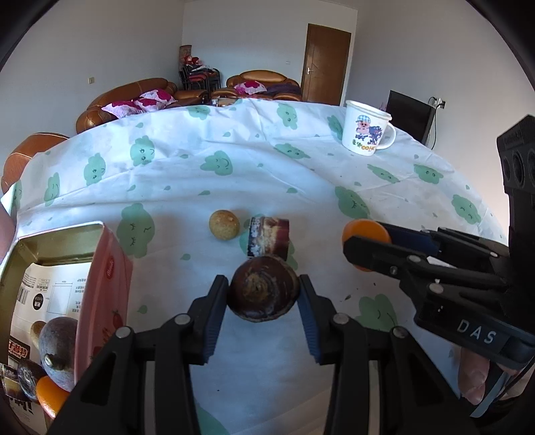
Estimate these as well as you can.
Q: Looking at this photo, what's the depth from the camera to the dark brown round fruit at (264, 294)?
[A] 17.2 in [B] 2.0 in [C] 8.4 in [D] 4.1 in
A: [D] 4.1 in
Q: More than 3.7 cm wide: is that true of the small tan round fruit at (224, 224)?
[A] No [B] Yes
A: [A] No
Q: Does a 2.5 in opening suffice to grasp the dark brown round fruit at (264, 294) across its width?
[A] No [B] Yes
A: [B] Yes
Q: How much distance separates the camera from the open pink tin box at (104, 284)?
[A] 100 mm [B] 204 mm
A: [A] 100 mm
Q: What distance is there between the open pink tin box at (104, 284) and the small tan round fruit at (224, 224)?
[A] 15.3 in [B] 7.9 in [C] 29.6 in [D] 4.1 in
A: [D] 4.1 in
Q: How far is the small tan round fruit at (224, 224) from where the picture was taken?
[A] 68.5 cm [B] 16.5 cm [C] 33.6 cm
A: [B] 16.5 cm
